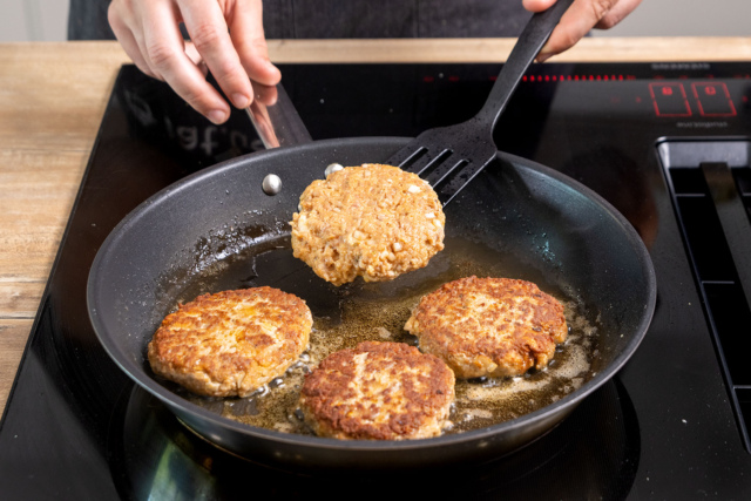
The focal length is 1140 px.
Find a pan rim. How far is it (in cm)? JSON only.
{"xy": [369, 447], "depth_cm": 48.1}
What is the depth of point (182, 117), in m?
0.801
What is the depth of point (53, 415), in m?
0.563
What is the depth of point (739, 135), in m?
0.771
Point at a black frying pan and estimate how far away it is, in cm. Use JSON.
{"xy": [257, 222], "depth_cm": 69.4}
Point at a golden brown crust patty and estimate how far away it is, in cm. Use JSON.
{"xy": [231, 340], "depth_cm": 59.0}
